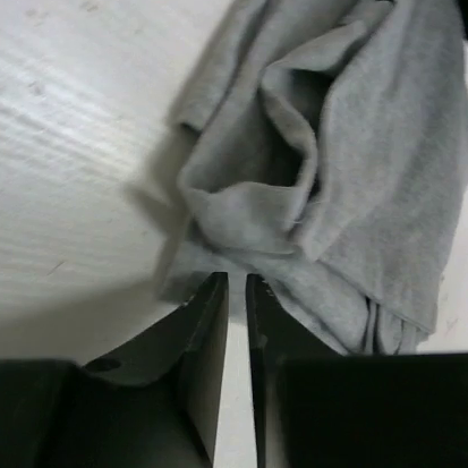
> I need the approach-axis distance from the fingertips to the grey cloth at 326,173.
1.5 in
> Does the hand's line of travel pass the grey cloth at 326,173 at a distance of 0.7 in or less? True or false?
False
